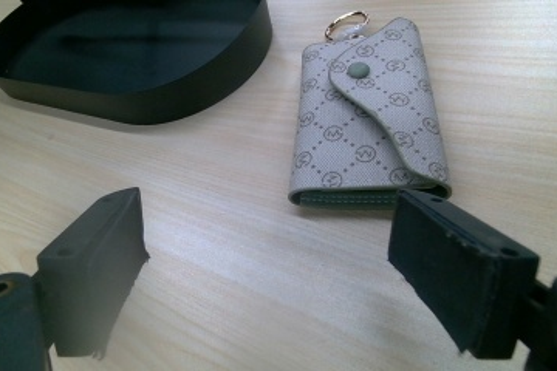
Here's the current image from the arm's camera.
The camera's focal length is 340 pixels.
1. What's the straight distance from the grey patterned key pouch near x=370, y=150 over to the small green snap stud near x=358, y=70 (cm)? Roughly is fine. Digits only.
4
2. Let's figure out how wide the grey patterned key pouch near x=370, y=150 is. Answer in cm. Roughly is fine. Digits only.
6
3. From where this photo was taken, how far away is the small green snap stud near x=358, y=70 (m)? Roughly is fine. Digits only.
0.16
